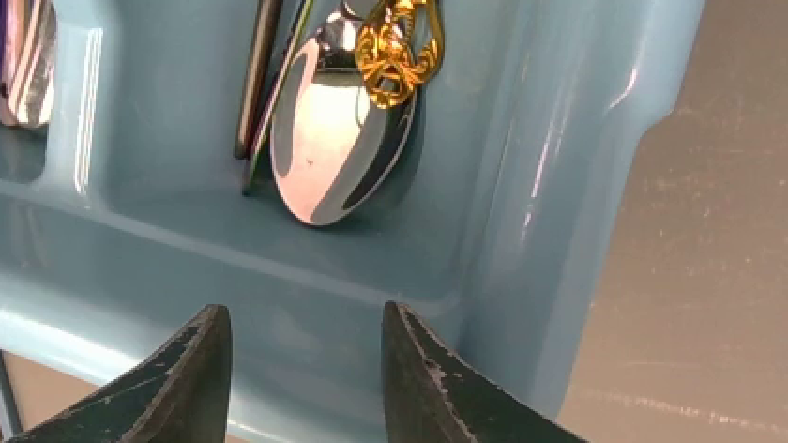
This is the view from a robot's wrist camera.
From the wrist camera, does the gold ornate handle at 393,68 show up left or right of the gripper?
Right
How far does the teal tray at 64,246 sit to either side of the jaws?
Left: 6.5 cm
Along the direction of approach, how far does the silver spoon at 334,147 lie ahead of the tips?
7.1 cm
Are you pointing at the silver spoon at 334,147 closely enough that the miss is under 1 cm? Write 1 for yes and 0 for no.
0
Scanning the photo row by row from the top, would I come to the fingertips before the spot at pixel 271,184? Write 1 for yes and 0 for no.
0
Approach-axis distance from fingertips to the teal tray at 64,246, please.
3.9 cm
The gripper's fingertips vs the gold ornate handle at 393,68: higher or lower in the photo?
Lower
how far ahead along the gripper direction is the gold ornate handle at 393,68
8.7 cm
